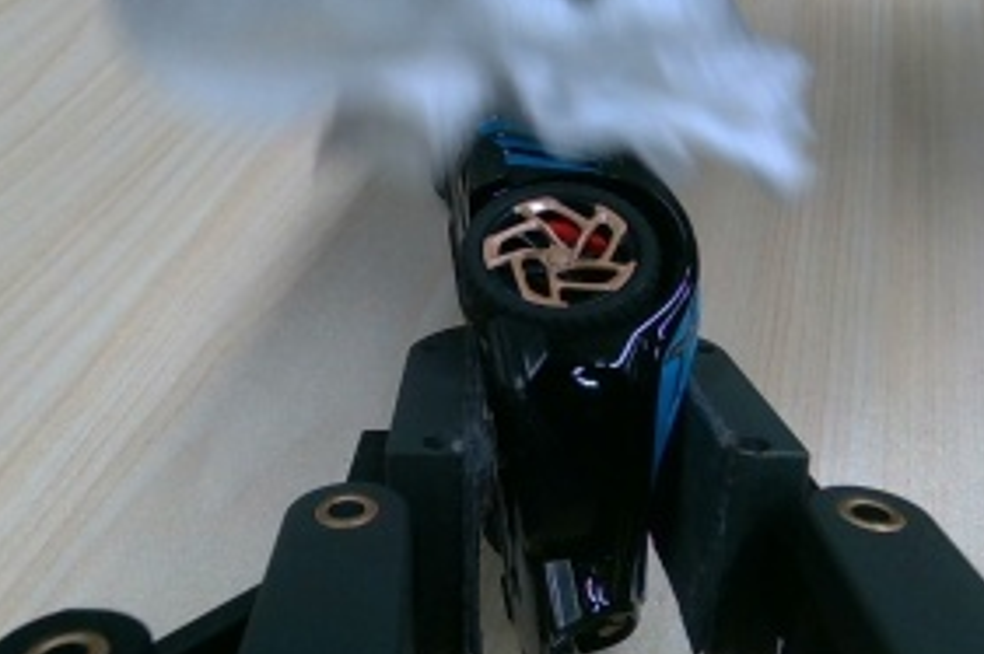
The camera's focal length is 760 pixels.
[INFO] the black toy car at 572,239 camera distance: 0.075m
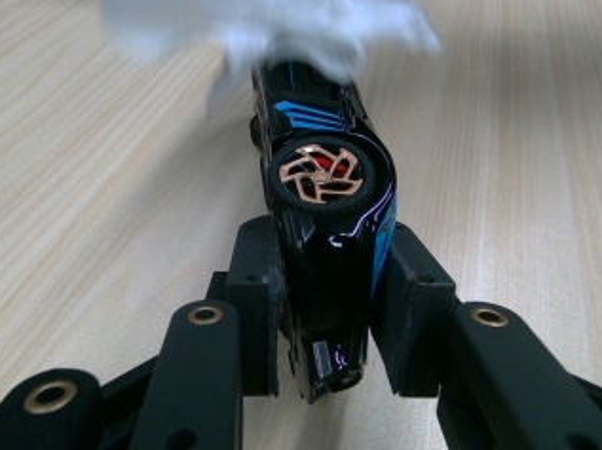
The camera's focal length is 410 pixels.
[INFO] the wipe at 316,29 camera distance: 0.088m
